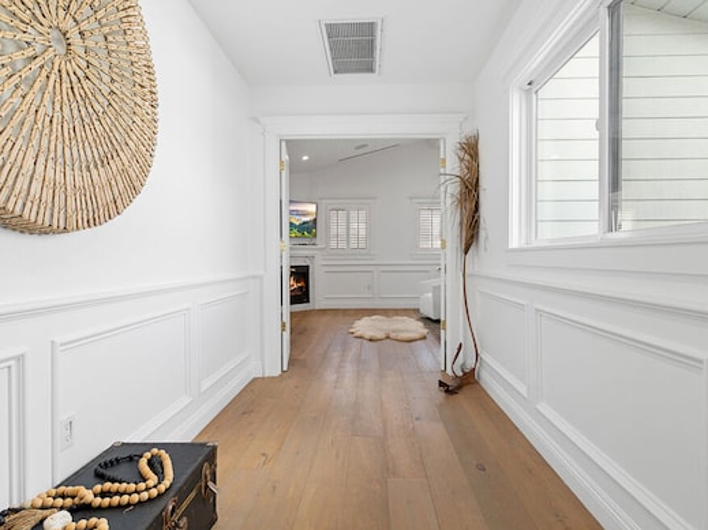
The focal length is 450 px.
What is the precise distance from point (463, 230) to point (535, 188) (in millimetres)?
1013

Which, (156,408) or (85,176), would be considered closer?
(85,176)

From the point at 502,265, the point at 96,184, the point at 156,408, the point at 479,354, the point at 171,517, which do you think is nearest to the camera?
the point at 171,517

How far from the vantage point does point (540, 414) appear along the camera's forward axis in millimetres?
2253

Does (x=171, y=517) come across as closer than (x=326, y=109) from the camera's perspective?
Yes

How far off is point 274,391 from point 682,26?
3.08m

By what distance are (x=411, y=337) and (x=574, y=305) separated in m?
3.53

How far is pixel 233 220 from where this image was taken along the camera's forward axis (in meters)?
3.32

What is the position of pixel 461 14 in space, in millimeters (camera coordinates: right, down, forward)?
(642, -1488, 2641)

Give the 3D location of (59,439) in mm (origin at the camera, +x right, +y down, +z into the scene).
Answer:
(-943, 560, 1476)

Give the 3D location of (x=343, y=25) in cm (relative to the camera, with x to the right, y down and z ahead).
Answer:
(-6, -149, 278)

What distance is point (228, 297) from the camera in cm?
319

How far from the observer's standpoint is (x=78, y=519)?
123 cm

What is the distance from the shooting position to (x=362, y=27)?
2.83 meters

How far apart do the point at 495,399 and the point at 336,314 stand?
4.84 metres

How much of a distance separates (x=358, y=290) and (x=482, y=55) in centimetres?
571

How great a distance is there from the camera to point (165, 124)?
2.23m

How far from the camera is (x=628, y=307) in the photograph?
4.83 feet

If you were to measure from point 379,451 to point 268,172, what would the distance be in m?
2.42

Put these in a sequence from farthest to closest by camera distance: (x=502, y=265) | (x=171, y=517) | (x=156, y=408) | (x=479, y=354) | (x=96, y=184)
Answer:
1. (x=479, y=354)
2. (x=502, y=265)
3. (x=156, y=408)
4. (x=96, y=184)
5. (x=171, y=517)

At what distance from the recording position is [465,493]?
187 centimetres

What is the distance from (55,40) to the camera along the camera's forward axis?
1.37m
